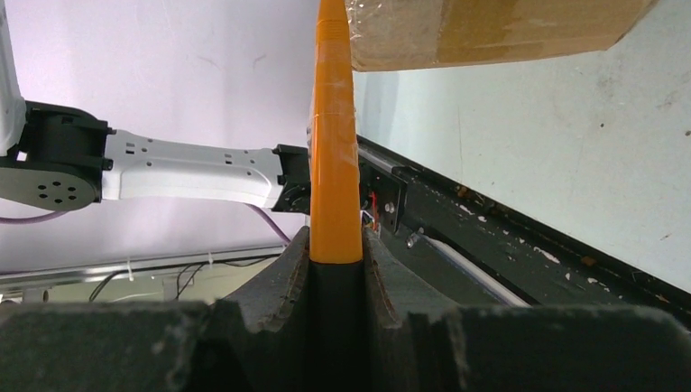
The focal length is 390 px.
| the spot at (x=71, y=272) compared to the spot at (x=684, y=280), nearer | the spot at (x=684, y=280) |
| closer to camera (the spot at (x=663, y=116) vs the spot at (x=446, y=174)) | the spot at (x=663, y=116) |
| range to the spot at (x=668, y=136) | 22.2 centimetres |
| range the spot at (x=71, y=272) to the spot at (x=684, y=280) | 88.8 centimetres |
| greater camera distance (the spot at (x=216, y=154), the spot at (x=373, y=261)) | the spot at (x=216, y=154) |
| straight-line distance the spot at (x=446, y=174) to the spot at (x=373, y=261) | 32.8 centimetres |
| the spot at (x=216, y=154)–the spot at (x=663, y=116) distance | 40.7 centimetres |
